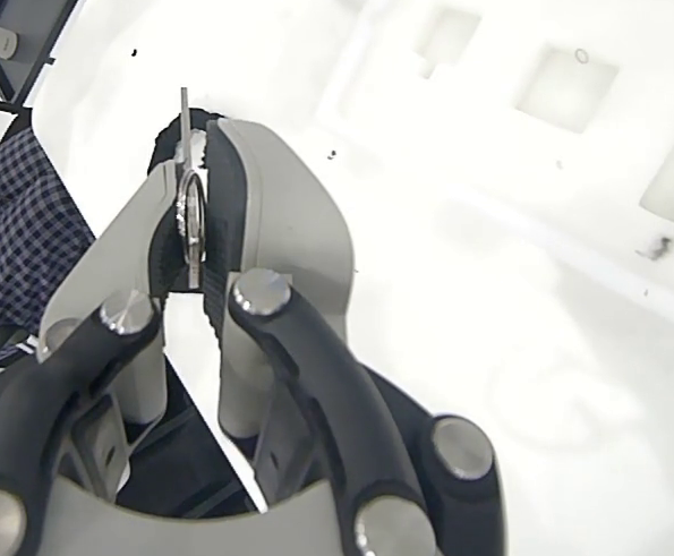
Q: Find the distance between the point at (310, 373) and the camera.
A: Estimated at 78 millimetres.
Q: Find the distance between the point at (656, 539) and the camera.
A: Estimated at 406 millimetres.
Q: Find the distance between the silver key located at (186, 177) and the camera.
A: Estimated at 112 millimetres.
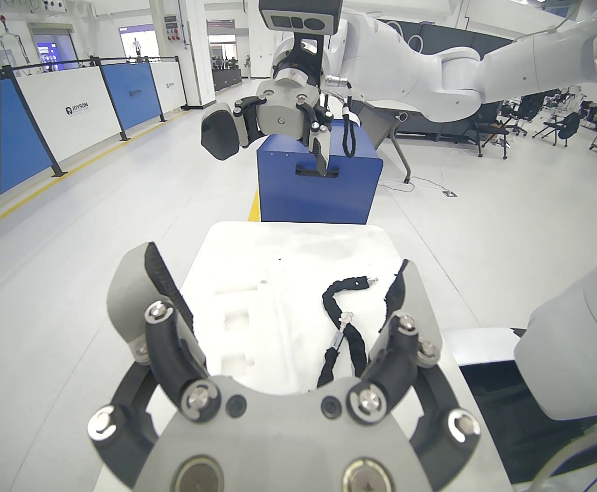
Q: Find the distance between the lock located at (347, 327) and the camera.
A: Estimated at 459 millimetres.
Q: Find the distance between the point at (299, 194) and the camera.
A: Estimated at 794 millimetres.
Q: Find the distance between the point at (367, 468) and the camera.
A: Estimated at 45 millimetres.
